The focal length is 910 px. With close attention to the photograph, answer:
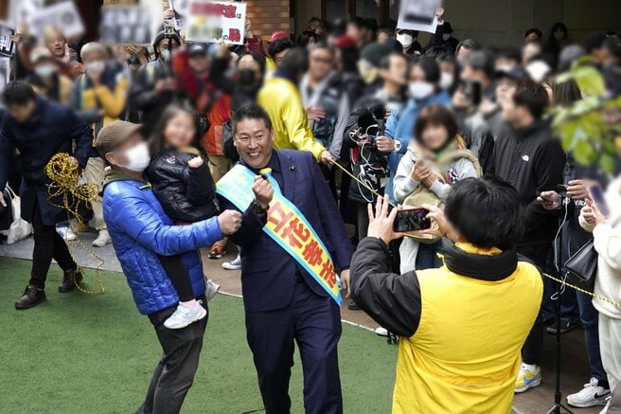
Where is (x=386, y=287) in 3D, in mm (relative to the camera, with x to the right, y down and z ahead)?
(276, 292, 3301)

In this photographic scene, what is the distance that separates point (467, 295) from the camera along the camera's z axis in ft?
10.6

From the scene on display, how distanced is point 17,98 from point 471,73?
123 cm

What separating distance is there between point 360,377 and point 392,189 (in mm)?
1254

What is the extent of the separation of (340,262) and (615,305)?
56.7 inches

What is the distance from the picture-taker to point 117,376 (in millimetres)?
5677

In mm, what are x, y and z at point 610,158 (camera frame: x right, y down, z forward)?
(616, -99, 1881)

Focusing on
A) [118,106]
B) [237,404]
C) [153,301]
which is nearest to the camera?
[118,106]

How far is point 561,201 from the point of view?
5.19 m

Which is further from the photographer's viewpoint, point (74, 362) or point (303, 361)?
point (74, 362)

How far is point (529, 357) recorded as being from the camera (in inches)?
217

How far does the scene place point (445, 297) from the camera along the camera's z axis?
3.23 m

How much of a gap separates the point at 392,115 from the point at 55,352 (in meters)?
2.75

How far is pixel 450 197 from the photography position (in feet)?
11.0

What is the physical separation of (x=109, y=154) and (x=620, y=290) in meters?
2.65

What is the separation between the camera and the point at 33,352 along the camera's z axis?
610cm

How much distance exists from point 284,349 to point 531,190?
6.07ft

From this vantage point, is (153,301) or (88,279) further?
(88,279)

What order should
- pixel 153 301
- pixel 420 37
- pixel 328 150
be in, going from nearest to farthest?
pixel 153 301, pixel 328 150, pixel 420 37

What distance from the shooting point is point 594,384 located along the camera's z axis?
5233 millimetres

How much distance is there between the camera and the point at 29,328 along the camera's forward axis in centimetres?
655

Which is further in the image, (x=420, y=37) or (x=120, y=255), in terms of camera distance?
(x=420, y=37)

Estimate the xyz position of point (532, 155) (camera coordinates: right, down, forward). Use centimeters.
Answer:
(129, -30, 529)
